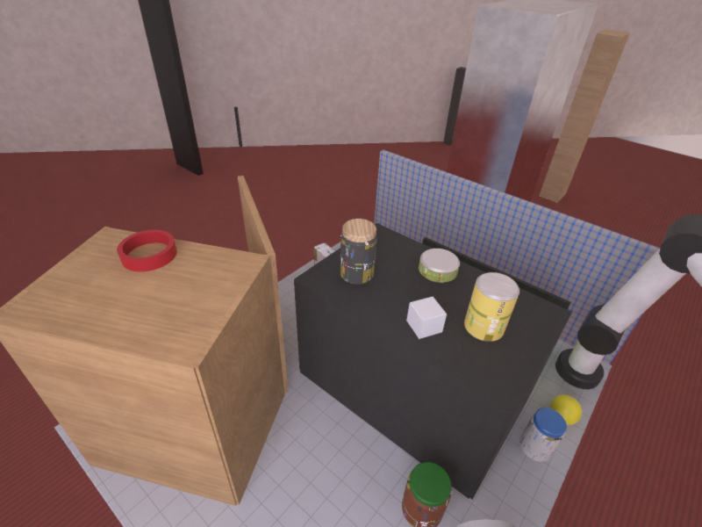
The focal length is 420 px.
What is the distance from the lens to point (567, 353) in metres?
1.114

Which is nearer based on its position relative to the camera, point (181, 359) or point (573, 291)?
point (181, 359)

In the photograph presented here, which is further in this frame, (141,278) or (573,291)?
(573,291)

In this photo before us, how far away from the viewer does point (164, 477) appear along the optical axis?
81.8 cm

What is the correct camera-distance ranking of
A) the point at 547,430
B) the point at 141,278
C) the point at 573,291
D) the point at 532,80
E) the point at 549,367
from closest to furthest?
the point at 141,278, the point at 547,430, the point at 549,367, the point at 573,291, the point at 532,80

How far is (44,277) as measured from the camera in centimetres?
68.9

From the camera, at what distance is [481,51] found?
1697 mm

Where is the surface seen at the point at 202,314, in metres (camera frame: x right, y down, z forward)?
(-0.227, 0.077, 0.637)

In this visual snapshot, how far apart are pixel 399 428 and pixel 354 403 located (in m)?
0.127

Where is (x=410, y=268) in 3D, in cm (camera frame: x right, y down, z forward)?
(13.2, 1.1, 93.4)

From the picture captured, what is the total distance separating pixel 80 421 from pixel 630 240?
52.25 inches

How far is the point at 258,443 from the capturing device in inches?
34.62

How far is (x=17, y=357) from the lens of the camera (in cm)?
65.5

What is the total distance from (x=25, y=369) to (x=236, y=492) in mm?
422

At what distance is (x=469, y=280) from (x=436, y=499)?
0.428 metres

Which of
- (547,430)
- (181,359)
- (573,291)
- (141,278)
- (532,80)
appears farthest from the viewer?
(532,80)

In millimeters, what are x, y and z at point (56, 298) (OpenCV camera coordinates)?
(-459, 54, 653)

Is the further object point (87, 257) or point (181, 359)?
point (87, 257)

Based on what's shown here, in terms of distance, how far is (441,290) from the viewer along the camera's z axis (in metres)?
0.880

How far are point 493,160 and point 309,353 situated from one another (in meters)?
1.333

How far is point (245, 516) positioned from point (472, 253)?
104.3 centimetres

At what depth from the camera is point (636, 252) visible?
3.652 ft

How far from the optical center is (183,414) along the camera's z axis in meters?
0.641
